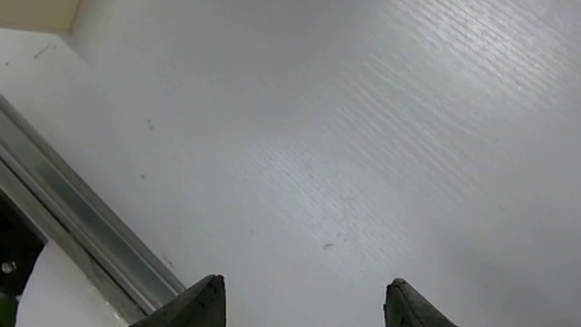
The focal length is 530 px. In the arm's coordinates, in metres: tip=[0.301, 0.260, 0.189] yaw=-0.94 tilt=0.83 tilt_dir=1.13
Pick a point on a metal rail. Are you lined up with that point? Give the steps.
Metal rail: at (137, 273)
Going straight down, the gripper lands at: (453, 211)
Gap right in the image ≈ -0.253 m
Gap up in the image ≈ -0.069 m
Image right, in the arm's axes = (cos(yaw), sin(yaw)) = (cos(-0.94), sin(-0.94)) = (0.590, -0.808)
Image up, in the arm's axes = (-sin(yaw), cos(yaw)) = (0.808, 0.590)
Move = gap right · image right + gap up · image up = -0.253 · (0.590, -0.808) + (-0.069) · (0.808, 0.590) = (-0.205, 0.164) m
Goal = tip + move = (0.301, 0.260) + (-0.205, 0.164) = (0.096, 0.424) m
Distance to move = √((-0.205)² + 0.164²) = 0.263 m
Lined up (within 0.02 m)? 0.263 ≥ 0.02, so no
